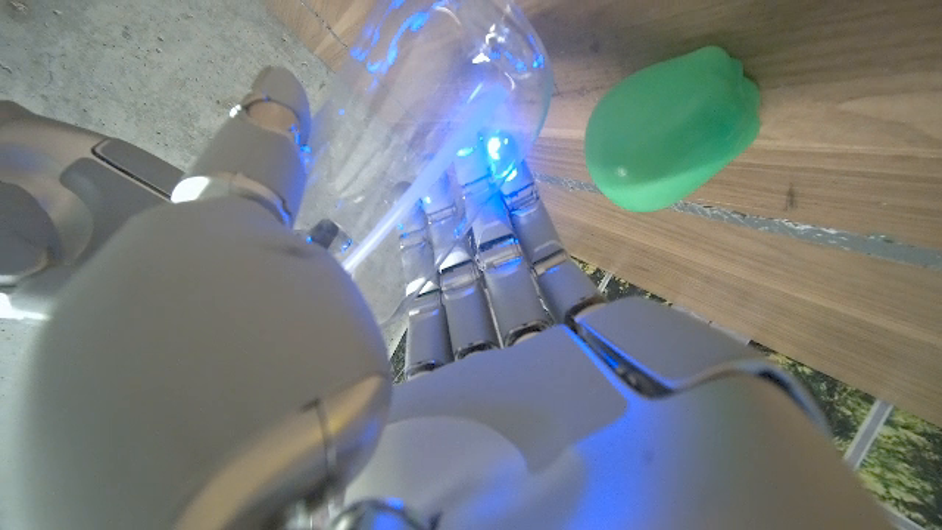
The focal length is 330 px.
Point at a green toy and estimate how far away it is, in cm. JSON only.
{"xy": [673, 127], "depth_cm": 15.4}
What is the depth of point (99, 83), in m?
0.565
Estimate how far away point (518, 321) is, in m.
0.106
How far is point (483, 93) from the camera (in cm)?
12.5
